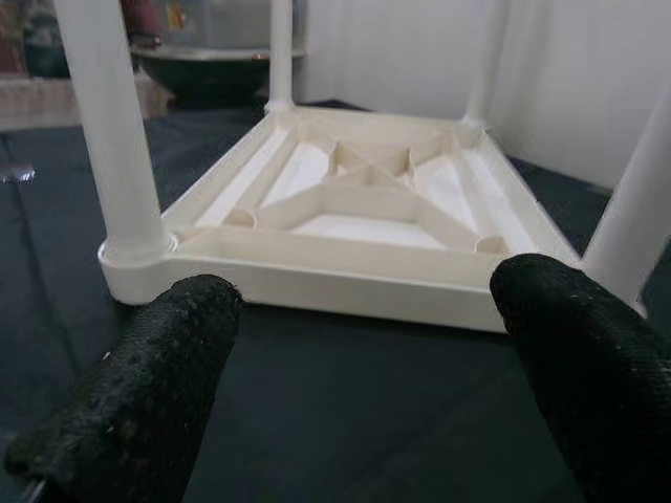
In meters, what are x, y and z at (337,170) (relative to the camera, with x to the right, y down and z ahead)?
(0.000, -0.093, 0.514)

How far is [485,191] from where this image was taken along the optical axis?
1.544 ft

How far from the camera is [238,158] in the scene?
477mm

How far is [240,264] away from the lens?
0.920 ft

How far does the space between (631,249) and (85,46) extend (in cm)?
33.7

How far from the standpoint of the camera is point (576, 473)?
73 millimetres

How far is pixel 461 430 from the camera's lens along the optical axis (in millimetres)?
233

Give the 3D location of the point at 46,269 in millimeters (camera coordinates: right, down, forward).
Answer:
(-241, 18, 355)

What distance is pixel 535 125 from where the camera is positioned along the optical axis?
64.4cm

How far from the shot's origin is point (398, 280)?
27.4cm

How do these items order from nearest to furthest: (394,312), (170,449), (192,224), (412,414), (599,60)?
(170,449)
(412,414)
(394,312)
(192,224)
(599,60)

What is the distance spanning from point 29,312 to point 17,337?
0.089ft

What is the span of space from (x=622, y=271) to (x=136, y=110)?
317mm

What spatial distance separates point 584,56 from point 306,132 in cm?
39.6

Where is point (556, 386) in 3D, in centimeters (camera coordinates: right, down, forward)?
(4.0, 2.5, 7.8)

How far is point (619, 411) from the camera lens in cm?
6.2

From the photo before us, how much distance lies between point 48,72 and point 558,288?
1253mm

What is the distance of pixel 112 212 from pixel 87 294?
0.316 feet

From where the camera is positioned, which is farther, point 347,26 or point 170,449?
point 347,26

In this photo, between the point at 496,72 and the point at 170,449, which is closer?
the point at 170,449

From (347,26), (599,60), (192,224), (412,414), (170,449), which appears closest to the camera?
(170,449)

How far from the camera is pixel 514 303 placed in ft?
0.305

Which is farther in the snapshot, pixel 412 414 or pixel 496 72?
pixel 496 72
